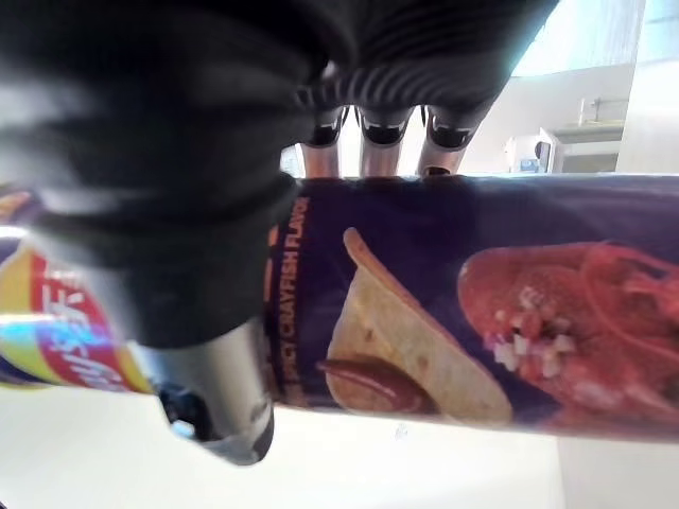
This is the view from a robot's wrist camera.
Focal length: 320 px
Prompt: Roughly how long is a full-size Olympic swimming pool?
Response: 50 metres

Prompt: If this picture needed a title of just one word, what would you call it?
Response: Grasp

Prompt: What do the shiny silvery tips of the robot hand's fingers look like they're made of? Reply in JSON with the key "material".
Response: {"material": "polished metal or a chrome-like coating"}

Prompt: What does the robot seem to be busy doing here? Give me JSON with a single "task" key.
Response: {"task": "gripping a tube-shaped snack canister"}

Prompt: What's farther from the viewpoint: pixel (316, 71) or pixel (613, 176)? Reply in plain English.
Response: Farther: pixel (613, 176)

